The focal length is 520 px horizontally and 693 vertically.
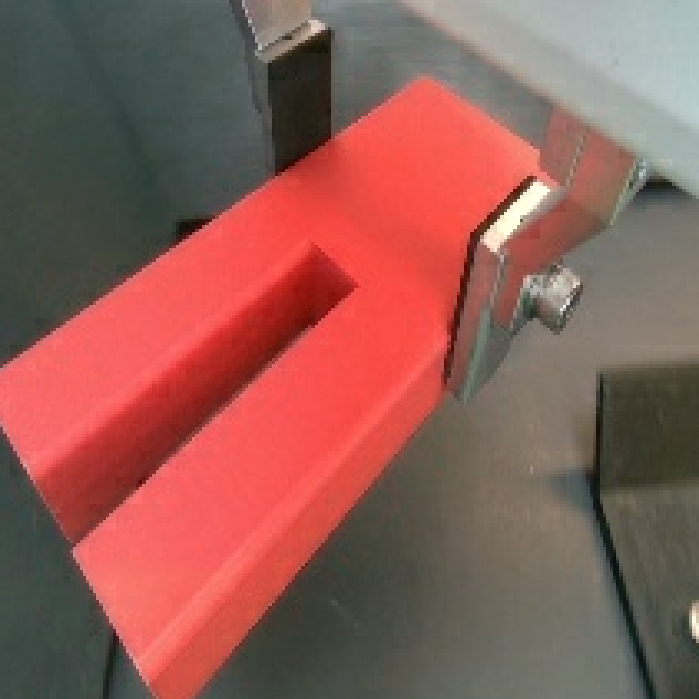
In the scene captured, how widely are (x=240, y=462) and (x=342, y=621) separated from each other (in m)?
0.12

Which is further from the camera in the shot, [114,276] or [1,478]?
[114,276]

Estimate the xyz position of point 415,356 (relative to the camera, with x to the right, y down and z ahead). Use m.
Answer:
(0.016, 0.001, 0.130)

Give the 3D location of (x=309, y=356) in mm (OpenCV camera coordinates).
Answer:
(-10, 1, 127)

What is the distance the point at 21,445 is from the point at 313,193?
0.305ft

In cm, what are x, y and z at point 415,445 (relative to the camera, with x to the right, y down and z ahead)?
(3.1, 3.4, 24.6)

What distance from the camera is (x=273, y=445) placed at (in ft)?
0.37

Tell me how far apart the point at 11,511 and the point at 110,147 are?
0.16 metres

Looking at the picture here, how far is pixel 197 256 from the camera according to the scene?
0.14 meters

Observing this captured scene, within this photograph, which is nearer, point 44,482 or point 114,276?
point 44,482

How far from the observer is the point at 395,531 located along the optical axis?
0.23 m

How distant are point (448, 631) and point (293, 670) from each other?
0.06 meters

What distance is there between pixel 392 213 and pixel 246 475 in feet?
0.26

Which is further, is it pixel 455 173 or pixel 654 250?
pixel 654 250

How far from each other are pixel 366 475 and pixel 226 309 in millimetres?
48

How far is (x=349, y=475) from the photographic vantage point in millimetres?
121

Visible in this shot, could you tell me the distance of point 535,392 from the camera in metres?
0.26

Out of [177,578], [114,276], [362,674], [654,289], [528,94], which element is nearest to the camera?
[177,578]

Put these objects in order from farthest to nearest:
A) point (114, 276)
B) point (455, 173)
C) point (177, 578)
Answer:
point (114, 276) → point (455, 173) → point (177, 578)

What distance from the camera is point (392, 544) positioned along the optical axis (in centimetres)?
22.3

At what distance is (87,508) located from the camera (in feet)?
0.40

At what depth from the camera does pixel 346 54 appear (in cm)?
30.3

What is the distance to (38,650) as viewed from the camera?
17.9 centimetres
